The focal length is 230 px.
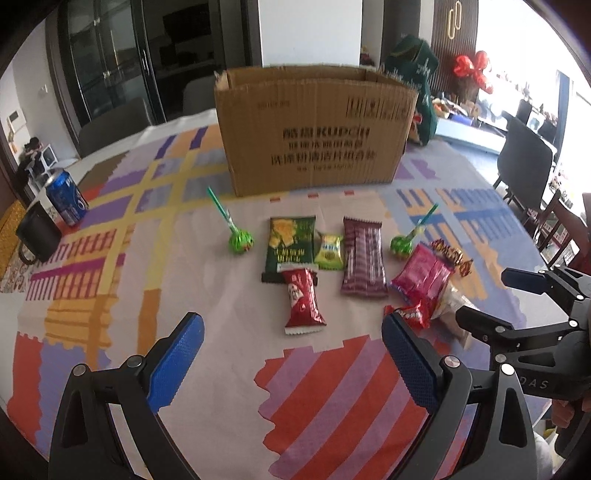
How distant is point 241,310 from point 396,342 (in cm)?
14.5

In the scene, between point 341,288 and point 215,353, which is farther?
point 341,288

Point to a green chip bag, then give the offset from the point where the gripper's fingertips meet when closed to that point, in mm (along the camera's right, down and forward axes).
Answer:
(290, 242), offset (-2, -44, 104)

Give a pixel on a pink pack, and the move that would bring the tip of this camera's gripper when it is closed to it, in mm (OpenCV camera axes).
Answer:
[421, 275], offset (128, -11, 69)

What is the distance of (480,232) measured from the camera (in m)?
0.253

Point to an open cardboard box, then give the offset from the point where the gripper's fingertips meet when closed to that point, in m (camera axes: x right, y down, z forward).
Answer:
(314, 133), offset (0.024, -0.167, 0.098)

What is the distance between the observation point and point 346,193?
0.295 meters

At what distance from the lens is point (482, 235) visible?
0.249 meters

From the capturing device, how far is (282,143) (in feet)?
0.770

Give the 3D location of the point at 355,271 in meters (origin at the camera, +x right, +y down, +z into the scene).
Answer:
(0.061, 0.020, 0.214)

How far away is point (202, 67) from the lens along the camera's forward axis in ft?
7.124

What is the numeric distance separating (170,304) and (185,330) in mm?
135

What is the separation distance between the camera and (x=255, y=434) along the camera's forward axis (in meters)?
0.134

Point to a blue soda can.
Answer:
(66, 197)

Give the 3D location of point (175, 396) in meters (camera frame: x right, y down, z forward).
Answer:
(-0.102, 0.127, 0.149)

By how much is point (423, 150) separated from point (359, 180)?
0.235m

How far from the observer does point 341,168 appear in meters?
0.276

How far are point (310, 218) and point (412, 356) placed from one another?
0.203 metres

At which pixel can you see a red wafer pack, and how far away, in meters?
(303, 301), 0.184 meters

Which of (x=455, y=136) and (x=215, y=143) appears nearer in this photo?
(x=215, y=143)

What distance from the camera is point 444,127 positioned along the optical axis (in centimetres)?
168.2

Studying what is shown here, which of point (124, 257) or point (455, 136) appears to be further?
point (455, 136)

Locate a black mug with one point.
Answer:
[38,236]
